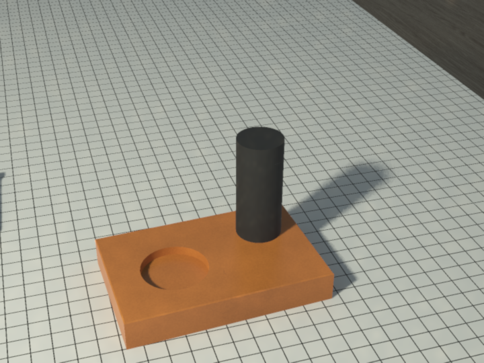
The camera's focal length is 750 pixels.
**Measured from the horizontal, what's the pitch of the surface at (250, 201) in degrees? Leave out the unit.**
90

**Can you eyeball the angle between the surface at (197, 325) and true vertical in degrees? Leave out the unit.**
0

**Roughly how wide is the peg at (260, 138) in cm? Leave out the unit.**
2.2

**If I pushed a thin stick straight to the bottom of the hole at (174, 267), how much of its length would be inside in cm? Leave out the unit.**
0.4

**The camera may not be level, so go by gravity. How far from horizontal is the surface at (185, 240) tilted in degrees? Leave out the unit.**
0

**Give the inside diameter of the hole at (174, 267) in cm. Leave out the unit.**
3.1

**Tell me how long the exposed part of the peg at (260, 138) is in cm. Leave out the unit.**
5.0

